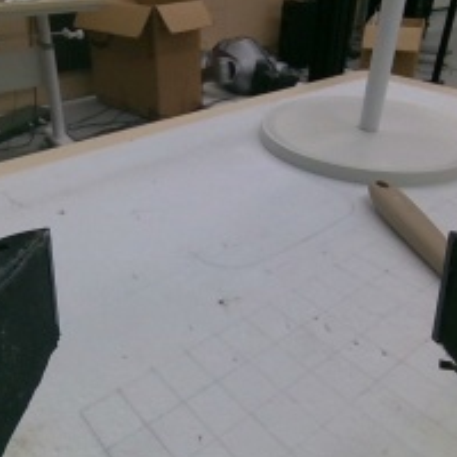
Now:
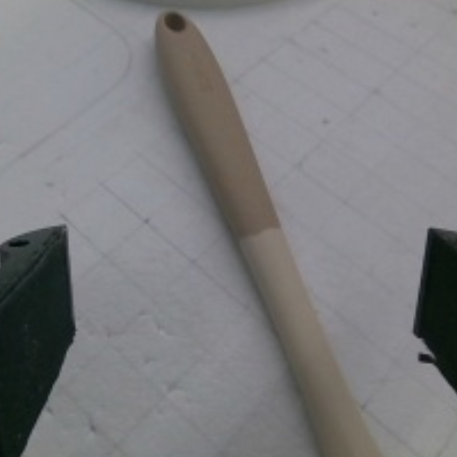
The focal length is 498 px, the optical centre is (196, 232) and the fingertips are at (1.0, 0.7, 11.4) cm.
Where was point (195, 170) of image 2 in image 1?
[410, 252]
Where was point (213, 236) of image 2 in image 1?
[430, 281]
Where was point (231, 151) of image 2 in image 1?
[435, 237]
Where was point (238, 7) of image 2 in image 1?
[411, 185]
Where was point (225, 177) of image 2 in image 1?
[434, 248]
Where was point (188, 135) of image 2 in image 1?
[402, 234]
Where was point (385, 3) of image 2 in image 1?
out of view
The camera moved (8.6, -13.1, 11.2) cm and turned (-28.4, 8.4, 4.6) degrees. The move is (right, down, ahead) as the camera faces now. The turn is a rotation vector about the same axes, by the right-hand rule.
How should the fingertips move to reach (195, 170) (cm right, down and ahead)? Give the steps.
Same point in image 1: (410, 252)
Lens distortion: small
Without the rotation = (410, 252) rotated by (28.4, -8.4, -4.6) degrees = (337, -22)
Disparity in y = -22 − 170 = -192 px
Pixels from centre = -22 − 232 = -254 px
Depth = (focal length × move down − pixels from centre × move ahead) ÷ disparity = (498 × (-13.1) − (-254) × 11.2) ÷ (-192) = (-6523.8 − (-2844.8)) ÷ (-192) = -3679 ÷ (-192) = 19.2 cm
Right of the camera = (x − centre x) × depth ÷ focal length = (195 − 196) × 19.2 ÷ 498 = 0.0 cm
Down from the camera = (y − centre y) × depth ÷ focal length = (170 − 232) × 19.2 ÷ 498 = -2.4 cm
Offset = (right, down, depth) − fingertips = (0.0, -2.4, 19.2) − (1.0, 0.7, 11.4) = (-1.0, -3.1, 7.8) cm
Between the fingers? no
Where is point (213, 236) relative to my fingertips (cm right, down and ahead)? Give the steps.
Same point in image 1: (430, 281)
Lens distortion: small
Without the rotation = (430, 281) rotated by (28.4, -8.4, -4.6) degrees = (354, 10)
Disparity in y = 10 − 236 = -226 px
Pixels from centre = 10 − 232 = -222 px
Depth = (focal length × move down − pixels from centre × move ahead) ÷ disparity = (498 × (-13.1) − (-222) × 11.2) ÷ (-226) = (-6523.8 − (-2486.4)) ÷ (-226) = -4037.4 ÷ (-226) = 17.9 cm
Right of the camera = (x − centre x) × depth ÷ focal length = (213 − 196) × 17.9 ÷ 498 = 0.6 cm
Down from the camera = (y − centre y) × depth ÷ focal length = (236 − 232) × 17.9 ÷ 498 = 0.1 cm
Offset = (right, down, depth) − fingertips = (0.6, 0.1, 17.9) − (1.0, 0.7, 11.4) = (-0.4, -0.6, 6.5) cm
Between the fingers? no
